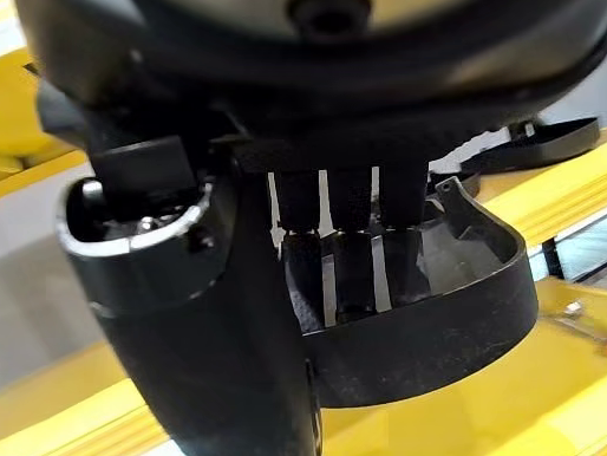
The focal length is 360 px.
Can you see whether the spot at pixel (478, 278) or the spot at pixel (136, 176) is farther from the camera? the spot at pixel (478, 278)
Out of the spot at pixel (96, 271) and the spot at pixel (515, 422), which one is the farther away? The spot at pixel (515, 422), I'd say.
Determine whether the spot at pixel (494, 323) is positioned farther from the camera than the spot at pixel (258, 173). yes
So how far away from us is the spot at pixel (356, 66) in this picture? The depth is 50 mm.
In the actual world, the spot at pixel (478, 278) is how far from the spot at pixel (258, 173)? Close to 79 mm.
